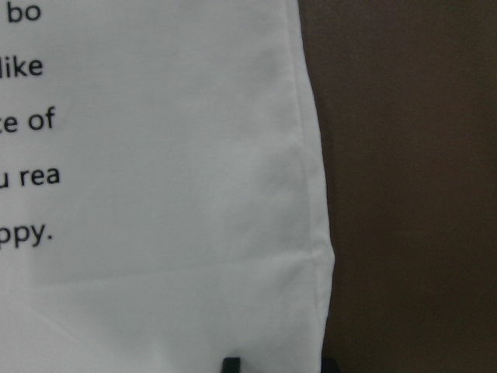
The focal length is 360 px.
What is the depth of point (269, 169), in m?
0.144
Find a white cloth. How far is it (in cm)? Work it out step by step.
Location: (187, 256)
Edge pixels: (8, 186), (324, 186)
Size in the image = 324 - 8 = 316 px
Physical size ≈ 12.6 cm
Depth = focal length × physical size / size in the image = 360 × 12.6 / 316 = 14.4 cm
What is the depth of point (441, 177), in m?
0.145
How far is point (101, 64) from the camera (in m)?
0.144
